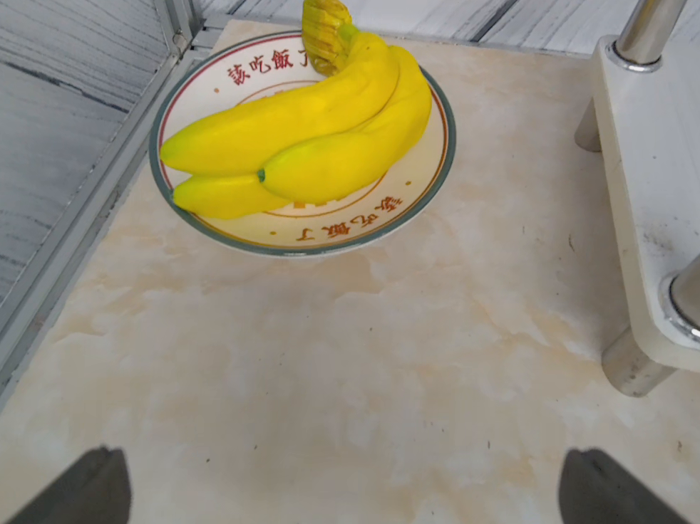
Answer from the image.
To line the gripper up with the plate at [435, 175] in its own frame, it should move 6.4 centimeters to the right and 3.2 centimeters down.
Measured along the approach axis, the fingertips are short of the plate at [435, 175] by 19.6 centimeters.
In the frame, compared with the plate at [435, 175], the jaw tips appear lower.
